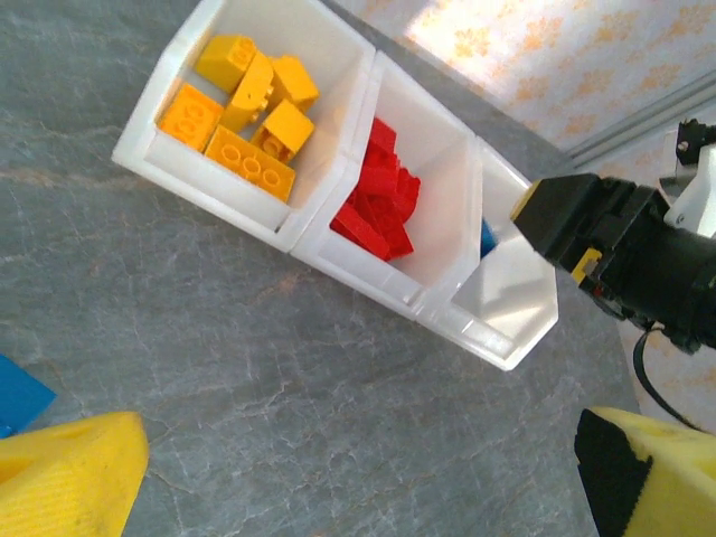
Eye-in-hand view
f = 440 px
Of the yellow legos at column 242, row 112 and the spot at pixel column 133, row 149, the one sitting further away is the yellow legos at column 242, row 112.
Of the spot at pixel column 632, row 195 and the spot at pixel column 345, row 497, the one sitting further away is the spot at pixel column 345, row 497.
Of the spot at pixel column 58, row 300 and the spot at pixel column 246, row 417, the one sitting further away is the spot at pixel column 246, row 417.
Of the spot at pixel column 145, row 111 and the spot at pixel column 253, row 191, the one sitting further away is the spot at pixel column 253, row 191.
